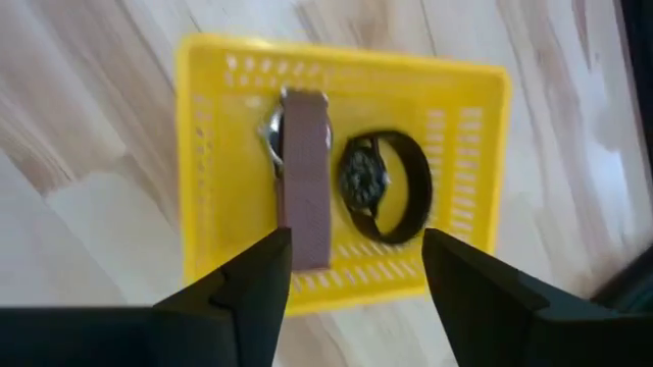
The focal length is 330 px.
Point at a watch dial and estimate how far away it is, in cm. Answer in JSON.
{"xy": [361, 176], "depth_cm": 18.6}
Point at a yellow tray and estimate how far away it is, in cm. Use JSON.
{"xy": [434, 98], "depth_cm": 19.4}
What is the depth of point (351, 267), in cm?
19.3
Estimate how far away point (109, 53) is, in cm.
15.6
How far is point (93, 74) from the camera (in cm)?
15.5
